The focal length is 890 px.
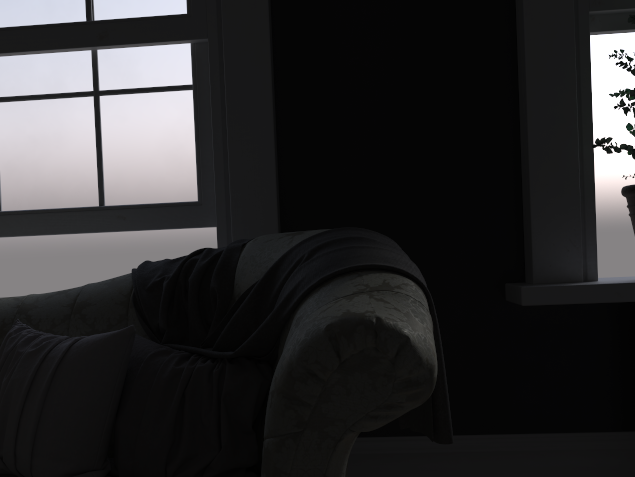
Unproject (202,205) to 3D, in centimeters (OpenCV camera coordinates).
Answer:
(-45, -13, 346)

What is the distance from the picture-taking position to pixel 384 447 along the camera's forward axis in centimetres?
347

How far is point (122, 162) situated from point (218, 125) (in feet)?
1.39

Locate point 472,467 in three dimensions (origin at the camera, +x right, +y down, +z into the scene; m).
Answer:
(0.60, 0.89, 3.46)

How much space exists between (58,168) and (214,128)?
2.18 ft

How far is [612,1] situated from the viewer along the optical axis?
11.1ft

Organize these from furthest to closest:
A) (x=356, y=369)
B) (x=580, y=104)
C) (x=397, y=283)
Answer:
(x=580, y=104), (x=397, y=283), (x=356, y=369)

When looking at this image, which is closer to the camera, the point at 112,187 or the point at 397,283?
the point at 397,283

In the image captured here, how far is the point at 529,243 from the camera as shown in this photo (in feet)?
11.1

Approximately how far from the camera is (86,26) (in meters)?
3.42

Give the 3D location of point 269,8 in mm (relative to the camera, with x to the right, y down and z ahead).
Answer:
(-186, -877, 3424)

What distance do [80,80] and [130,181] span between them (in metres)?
0.45

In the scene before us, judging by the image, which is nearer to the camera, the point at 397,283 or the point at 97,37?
the point at 397,283

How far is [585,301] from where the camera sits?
3.18 metres

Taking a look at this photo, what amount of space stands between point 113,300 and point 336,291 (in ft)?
3.44

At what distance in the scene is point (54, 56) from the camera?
350 cm

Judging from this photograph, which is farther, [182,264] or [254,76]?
[254,76]

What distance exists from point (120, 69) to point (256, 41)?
1.86 ft

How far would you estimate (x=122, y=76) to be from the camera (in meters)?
3.50

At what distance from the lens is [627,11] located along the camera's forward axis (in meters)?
3.41

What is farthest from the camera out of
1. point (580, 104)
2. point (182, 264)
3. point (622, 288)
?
point (580, 104)

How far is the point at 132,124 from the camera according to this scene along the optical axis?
349 cm

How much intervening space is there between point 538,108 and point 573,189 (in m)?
0.32
